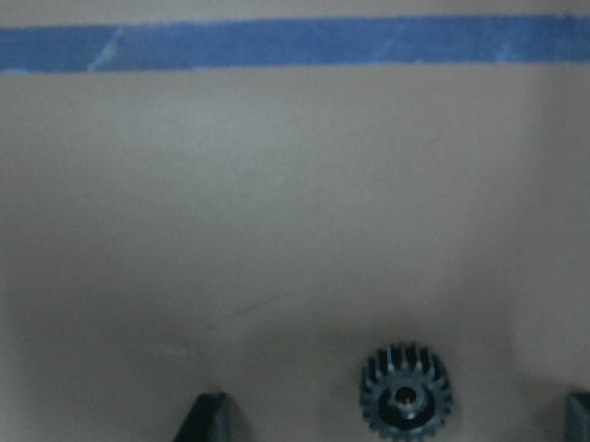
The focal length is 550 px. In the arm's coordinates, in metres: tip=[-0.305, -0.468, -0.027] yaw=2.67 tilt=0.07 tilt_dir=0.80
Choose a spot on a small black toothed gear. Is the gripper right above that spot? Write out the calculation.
Small black toothed gear: pixel (407, 396)
Going straight down, the gripper lands at: (392, 402)
Gap right in the image ≈ 0.003 m
Gap up in the image ≈ 0.014 m
Image right, in the arm's axes = (cos(yaw), sin(yaw)) = (cos(2.67), sin(2.67)) = (-0.891, 0.454)
Image up, in the arm's axes = (-sin(yaw), cos(yaw)) = (-0.454, -0.891)
Move = gap right × image right + gap up × image up = 0.003 × (-0.891, 0.454) + 0.014 × (-0.454, -0.891) = (-0.009, -0.011) m
Goal = tip + move = (-0.305, -0.468) + (-0.009, -0.011) = (-0.314, -0.479) m
Length of the move = √((-0.009)² + (-0.011)²) = 0.014 m
Lined up (within 0.02 m)? 0.014 < 0.02, so yes
